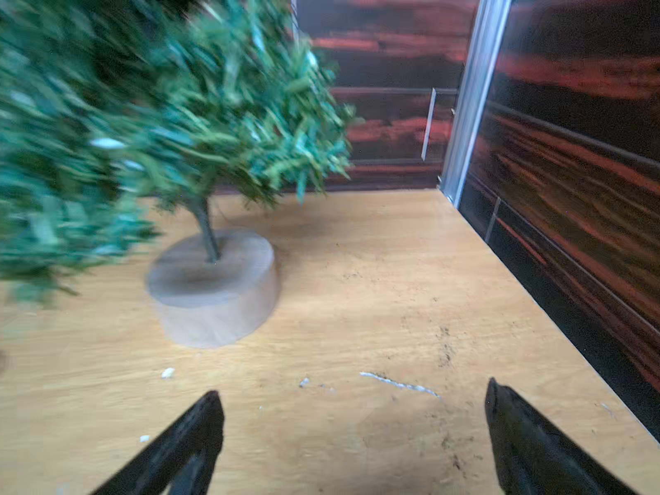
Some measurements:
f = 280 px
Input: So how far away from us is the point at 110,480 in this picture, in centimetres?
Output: Its depth is about 6.7 centimetres.
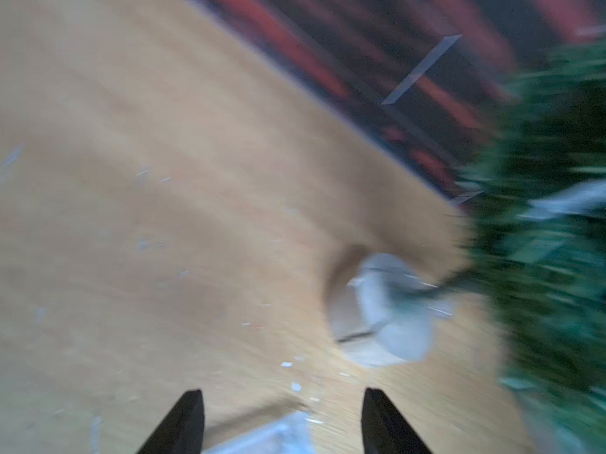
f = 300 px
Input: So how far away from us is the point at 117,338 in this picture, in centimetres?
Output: Its depth is about 18.9 centimetres.
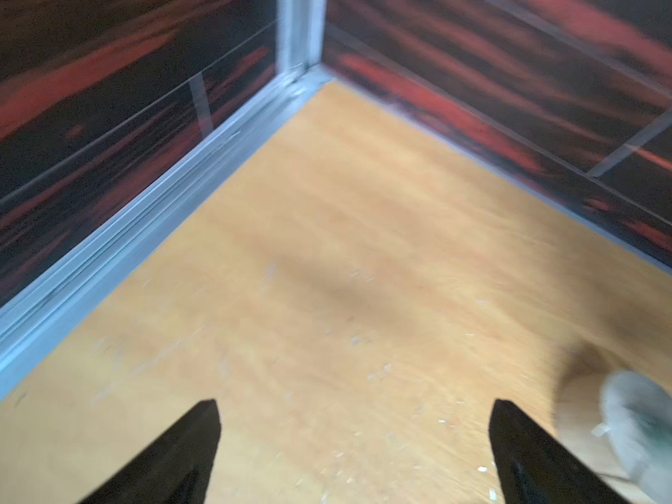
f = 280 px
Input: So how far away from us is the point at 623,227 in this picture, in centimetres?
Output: Its depth is about 39.5 centimetres.
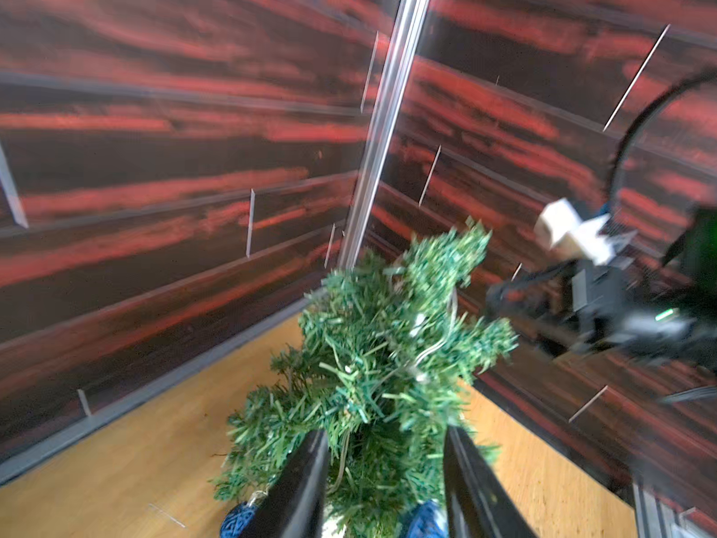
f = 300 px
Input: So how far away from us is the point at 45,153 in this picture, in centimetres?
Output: Its depth is about 25.9 centimetres.
